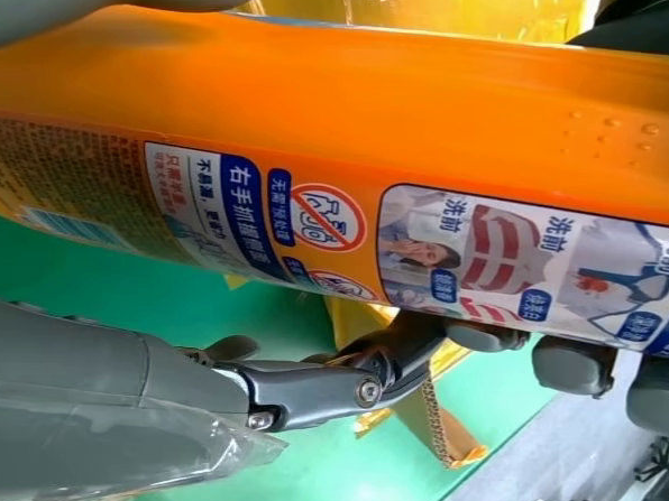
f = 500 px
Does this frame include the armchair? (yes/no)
No.
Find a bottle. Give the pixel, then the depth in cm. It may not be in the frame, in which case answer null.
(357, 126), 9 cm
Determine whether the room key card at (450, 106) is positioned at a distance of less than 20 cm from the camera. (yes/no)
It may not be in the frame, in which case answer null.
null
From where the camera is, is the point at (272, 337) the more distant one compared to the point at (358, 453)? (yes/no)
No.
